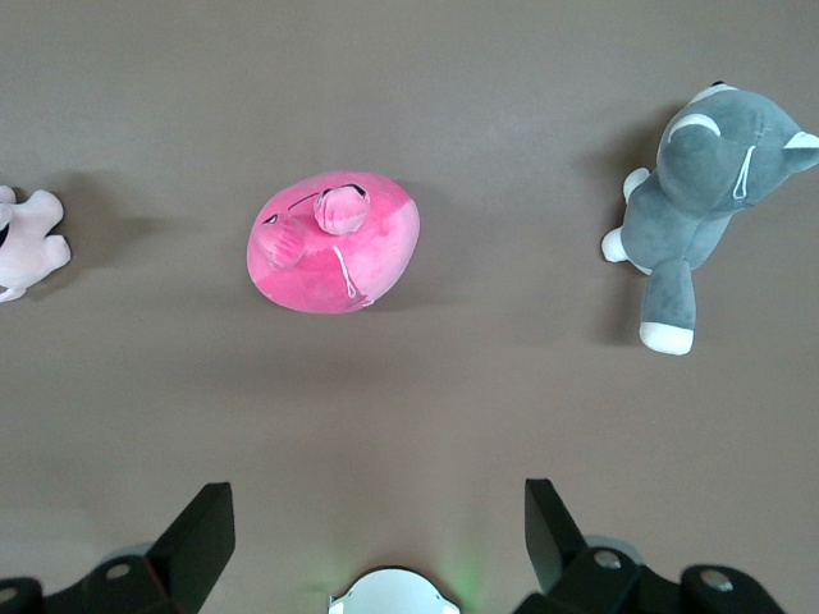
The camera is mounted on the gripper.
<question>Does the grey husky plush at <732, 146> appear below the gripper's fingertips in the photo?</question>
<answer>no</answer>
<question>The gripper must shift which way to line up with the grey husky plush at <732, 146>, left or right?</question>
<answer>right</answer>
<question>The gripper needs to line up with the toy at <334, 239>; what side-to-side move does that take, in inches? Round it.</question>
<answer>left by 2 inches</answer>
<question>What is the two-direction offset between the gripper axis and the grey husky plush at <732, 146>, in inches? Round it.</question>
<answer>right by 12 inches / up by 7 inches</answer>
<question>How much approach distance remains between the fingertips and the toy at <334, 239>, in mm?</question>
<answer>around 309 millimeters</answer>
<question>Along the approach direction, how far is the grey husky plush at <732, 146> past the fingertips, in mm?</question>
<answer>around 286 millimeters</answer>
